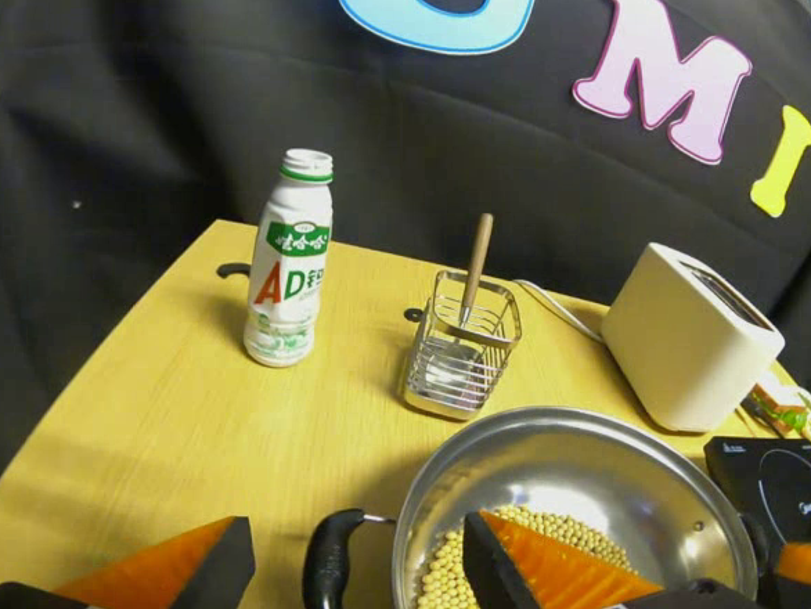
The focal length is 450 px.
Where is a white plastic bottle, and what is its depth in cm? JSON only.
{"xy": [289, 265], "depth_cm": 31.9}
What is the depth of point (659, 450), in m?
0.28
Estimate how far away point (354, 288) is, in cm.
51.8
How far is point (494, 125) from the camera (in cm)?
59.3
